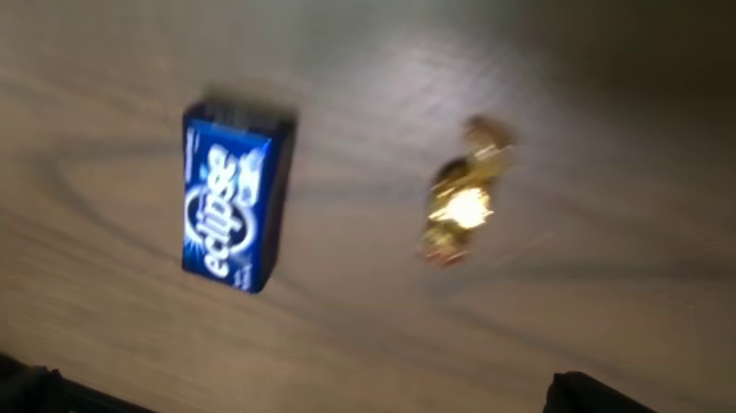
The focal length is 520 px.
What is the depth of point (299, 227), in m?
0.23
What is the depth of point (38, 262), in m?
0.29
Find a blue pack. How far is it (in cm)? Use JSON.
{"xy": [237, 134], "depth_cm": 18.9}
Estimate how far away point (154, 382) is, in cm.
31.6
